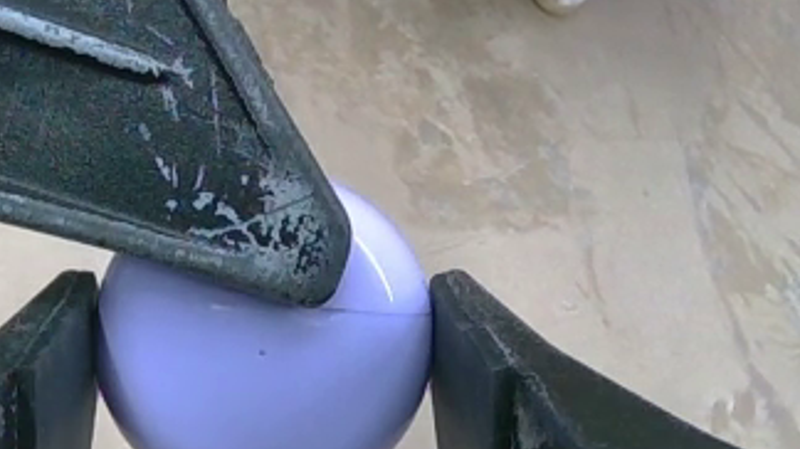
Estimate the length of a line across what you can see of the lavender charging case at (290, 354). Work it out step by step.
Real span ≈ 4.7 cm
Endpoints: (111, 413), (428, 309)
Span in pixels = √((428 − 111)² + (413 − 309)²) = 334 px
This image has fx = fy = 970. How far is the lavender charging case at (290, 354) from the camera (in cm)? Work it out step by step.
Depth = focal length × real span / span in pixels = 970 × 4.7 / 334 = 13.6 cm
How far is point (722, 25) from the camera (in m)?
0.47
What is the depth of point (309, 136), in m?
0.37
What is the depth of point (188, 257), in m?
0.12
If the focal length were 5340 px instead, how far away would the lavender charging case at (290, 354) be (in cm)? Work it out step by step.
Depth = focal length × real span / span in pixels = 5340 × 4.7 / 334 = 75.1 cm
